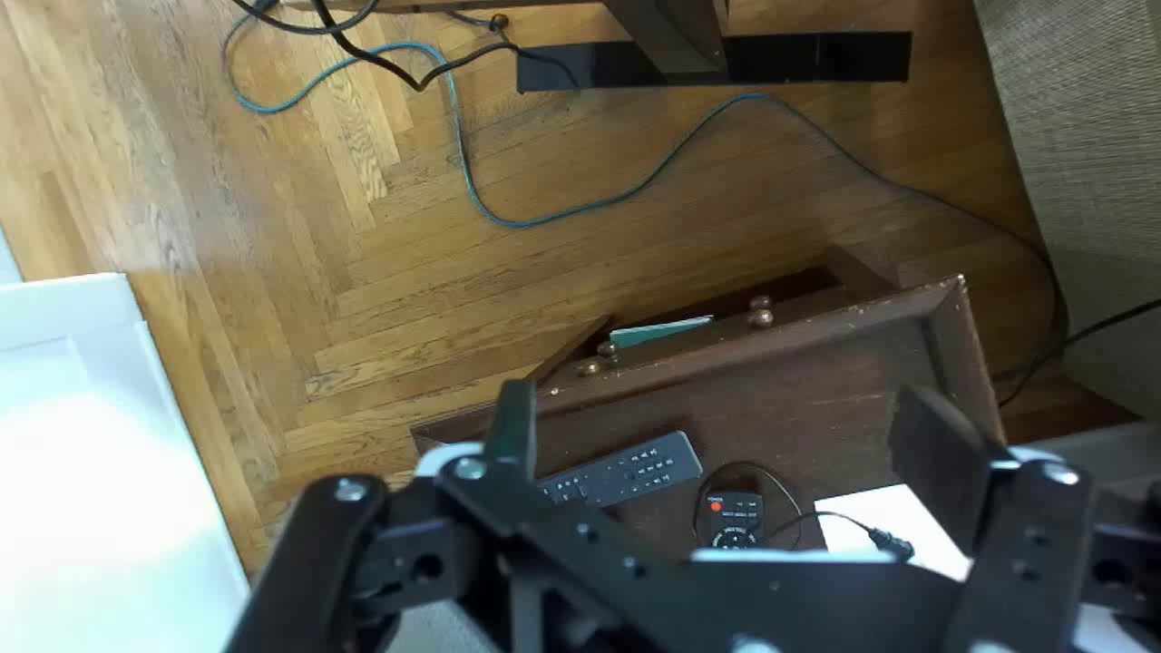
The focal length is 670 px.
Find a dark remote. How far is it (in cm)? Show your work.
Position in the image: (647, 468)
Edges: (611, 454), (627, 499)
Apparent span = √((627 - 611)² + (499 - 454)²) = 48 px
Actual span ≈ 4.5 cm
Distance from the camera = focal length · actual span / apparent span = 670 · 4.5 / 48 = 62.8 cm
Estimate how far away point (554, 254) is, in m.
1.317
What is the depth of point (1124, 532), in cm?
11.0
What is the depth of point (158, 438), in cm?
160.2
